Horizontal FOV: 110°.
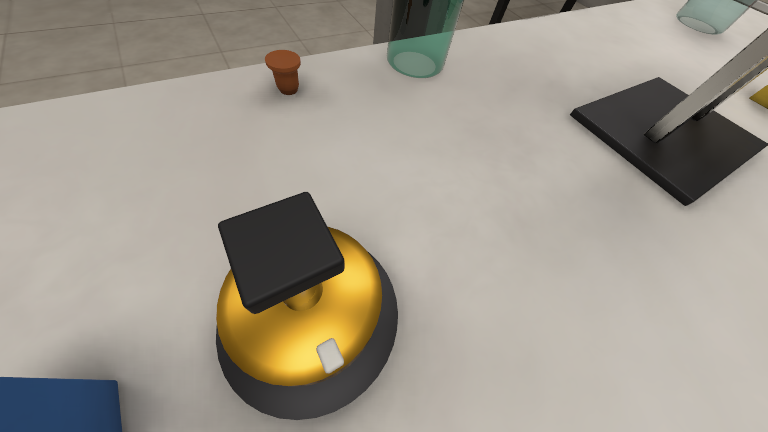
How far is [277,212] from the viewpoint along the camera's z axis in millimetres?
105

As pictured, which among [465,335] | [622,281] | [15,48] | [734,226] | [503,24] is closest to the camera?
[465,335]

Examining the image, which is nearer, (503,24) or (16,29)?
(503,24)

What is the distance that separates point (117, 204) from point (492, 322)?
34.3 centimetres

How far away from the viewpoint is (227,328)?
0.138 m

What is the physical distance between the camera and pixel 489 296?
0.238 metres

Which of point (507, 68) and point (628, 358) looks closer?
point (628, 358)

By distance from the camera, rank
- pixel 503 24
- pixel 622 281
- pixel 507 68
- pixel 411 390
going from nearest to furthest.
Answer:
pixel 411 390, pixel 622 281, pixel 507 68, pixel 503 24

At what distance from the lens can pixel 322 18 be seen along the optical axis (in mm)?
2029

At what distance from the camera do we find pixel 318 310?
147 mm

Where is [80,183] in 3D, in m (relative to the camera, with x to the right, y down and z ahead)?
(-0.278, -0.030, 0.249)

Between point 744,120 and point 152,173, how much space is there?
2.799 feet

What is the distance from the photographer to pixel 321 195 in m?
0.274

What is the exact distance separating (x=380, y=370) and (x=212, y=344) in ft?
0.400

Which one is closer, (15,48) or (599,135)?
(599,135)

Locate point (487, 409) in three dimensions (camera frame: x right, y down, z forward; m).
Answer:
(0.074, 0.138, 0.194)

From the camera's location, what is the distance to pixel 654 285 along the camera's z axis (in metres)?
0.264

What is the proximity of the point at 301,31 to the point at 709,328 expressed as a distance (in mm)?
2323

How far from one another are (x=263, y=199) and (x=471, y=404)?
24.4cm

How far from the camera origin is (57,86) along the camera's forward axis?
134.8cm

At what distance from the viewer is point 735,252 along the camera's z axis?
299mm

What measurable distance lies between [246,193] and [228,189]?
0.018 meters

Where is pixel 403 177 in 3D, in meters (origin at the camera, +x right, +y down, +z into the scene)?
(0.021, -0.042, 0.299)
